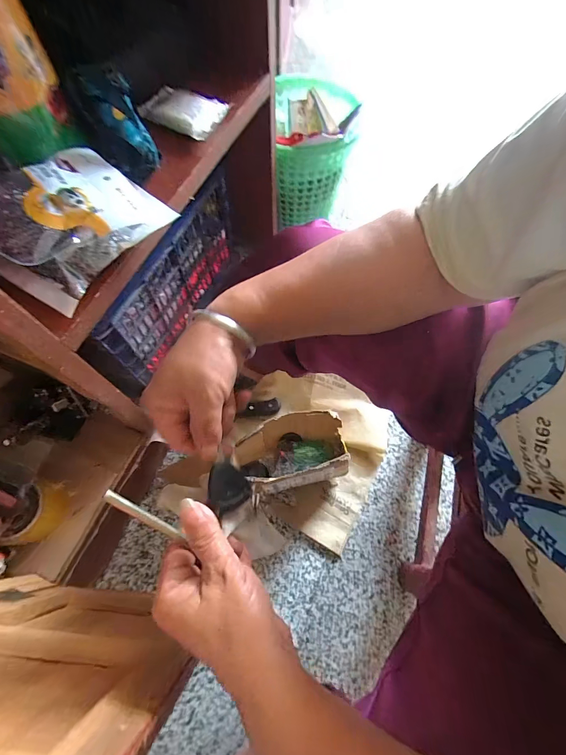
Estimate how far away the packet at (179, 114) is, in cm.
47.8
